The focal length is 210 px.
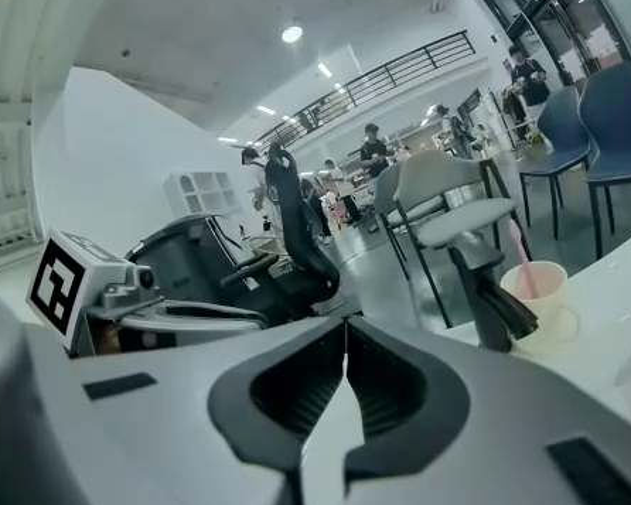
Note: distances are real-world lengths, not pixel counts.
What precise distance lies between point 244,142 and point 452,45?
269.57 inches

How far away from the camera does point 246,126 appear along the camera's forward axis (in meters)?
5.988

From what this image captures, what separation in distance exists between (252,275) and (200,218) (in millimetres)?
809

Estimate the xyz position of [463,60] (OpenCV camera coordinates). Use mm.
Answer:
(3646, -4823, 3231)

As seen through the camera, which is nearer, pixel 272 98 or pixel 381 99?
pixel 381 99

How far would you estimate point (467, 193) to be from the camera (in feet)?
7.594

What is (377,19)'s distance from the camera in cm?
336.1

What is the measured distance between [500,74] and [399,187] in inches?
227.10

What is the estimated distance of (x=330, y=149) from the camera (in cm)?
540.9

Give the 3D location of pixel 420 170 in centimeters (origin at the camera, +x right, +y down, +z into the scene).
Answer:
(56.8, -43.7, 100.5)

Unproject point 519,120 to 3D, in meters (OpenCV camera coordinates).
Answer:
(4.699, -2.909, 2.958)

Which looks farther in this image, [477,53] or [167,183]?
[477,53]

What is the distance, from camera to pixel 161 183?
7.832 ft

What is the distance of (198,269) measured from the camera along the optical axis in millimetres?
1254

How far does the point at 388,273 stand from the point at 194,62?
6422 millimetres

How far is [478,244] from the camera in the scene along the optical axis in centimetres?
16.5

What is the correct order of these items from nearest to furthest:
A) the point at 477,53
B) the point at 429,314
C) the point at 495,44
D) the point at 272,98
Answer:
the point at 429,314 → the point at 495,44 → the point at 477,53 → the point at 272,98

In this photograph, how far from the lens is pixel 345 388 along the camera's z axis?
1.069 feet

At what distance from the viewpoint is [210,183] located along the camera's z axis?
112.02 inches

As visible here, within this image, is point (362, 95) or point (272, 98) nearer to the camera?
point (362, 95)

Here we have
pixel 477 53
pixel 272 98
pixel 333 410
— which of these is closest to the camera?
pixel 333 410

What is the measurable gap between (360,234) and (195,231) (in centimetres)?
273.8

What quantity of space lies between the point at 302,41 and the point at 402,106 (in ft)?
10.586
